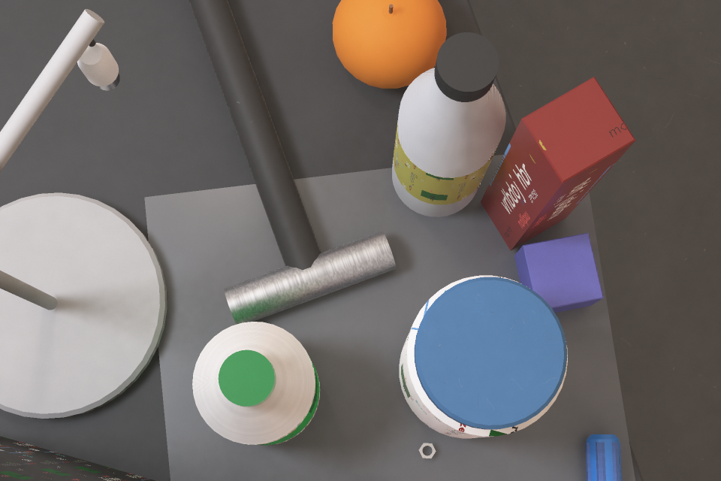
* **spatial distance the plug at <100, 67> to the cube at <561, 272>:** 332 mm.
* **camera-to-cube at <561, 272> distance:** 734 mm.
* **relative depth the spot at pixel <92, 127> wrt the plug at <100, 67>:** 261 mm.
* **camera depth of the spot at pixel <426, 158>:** 646 mm.
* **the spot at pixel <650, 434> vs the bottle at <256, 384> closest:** The bottle at <256, 384>.
